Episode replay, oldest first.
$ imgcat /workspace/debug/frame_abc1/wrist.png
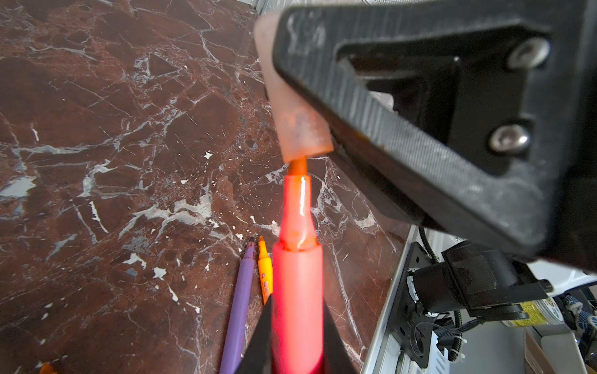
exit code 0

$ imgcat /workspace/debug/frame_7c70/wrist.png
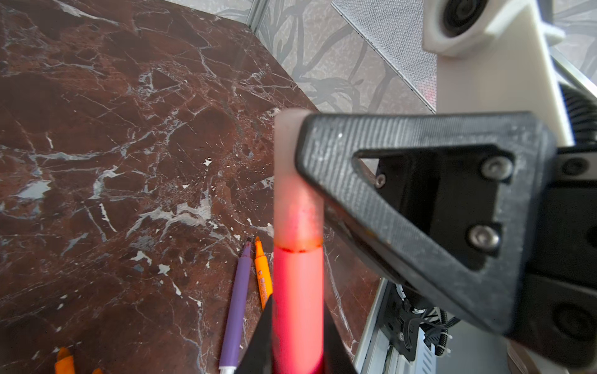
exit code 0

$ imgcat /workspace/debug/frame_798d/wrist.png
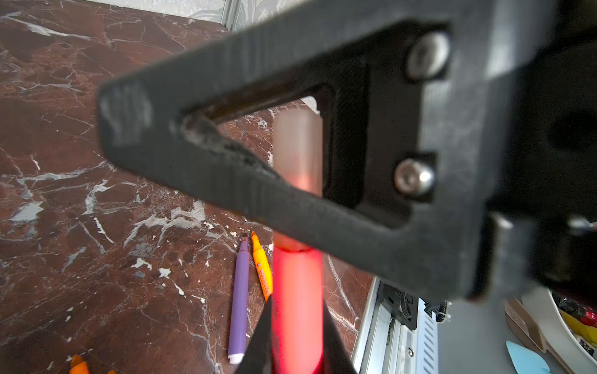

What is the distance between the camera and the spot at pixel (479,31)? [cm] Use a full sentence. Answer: The distance between the lens and the spot at pixel (479,31) is 4cm.
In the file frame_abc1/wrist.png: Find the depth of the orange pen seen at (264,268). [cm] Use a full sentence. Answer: The orange pen seen at (264,268) has a depth from the camera of 23cm.
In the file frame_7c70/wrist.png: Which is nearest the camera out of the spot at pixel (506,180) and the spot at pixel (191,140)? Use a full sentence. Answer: The nearer to the camera, of the spot at pixel (506,180) and the spot at pixel (191,140), is the spot at pixel (506,180).
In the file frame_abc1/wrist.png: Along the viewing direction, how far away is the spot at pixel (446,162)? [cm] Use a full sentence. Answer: The camera sees the spot at pixel (446,162) at a depth of 5cm.
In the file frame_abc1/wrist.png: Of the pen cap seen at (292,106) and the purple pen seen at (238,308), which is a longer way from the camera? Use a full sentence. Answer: From the camera's viewpoint, the farther of the pen cap seen at (292,106) and the purple pen seen at (238,308) is the purple pen.
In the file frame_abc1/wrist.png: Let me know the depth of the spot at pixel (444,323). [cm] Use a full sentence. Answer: Relative to the camera, the spot at pixel (444,323) sits at a depth of 34cm.
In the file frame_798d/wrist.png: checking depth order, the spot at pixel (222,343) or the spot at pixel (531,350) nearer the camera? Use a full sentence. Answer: Between the spot at pixel (222,343) and the spot at pixel (531,350), the one closer to the camera is the spot at pixel (222,343).
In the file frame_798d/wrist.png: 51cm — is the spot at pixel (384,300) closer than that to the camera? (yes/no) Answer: Yes
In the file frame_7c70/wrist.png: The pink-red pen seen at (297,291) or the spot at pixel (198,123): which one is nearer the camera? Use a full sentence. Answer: From the camera's viewpoint, the closer of the pink-red pen seen at (297,291) and the spot at pixel (198,123) is the pink-red pen seen at (297,291).
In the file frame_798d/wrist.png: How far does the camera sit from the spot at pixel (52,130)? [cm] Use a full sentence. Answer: The picture puts the spot at pixel (52,130) at a depth of 24cm.
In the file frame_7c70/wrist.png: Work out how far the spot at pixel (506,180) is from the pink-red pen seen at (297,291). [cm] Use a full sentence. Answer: The actual distance between the spot at pixel (506,180) and the pink-red pen seen at (297,291) is close to 7cm.
